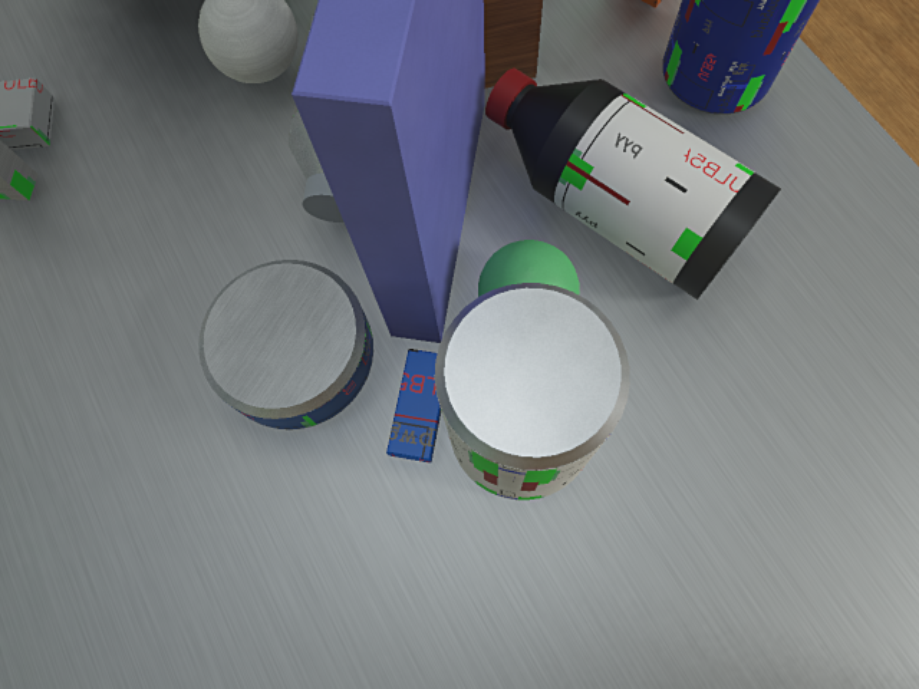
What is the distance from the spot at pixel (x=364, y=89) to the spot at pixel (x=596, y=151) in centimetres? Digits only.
18.2
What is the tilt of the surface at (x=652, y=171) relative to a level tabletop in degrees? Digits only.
19
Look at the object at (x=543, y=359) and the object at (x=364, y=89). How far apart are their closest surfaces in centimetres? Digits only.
2.6
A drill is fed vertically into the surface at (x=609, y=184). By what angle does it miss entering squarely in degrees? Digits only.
47
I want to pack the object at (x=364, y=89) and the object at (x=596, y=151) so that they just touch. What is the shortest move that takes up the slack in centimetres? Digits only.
0.5
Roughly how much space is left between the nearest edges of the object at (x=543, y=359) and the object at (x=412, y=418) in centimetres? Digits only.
0.5
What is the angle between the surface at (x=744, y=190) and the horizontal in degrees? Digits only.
12
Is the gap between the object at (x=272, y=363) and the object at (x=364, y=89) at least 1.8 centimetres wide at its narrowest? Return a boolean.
False
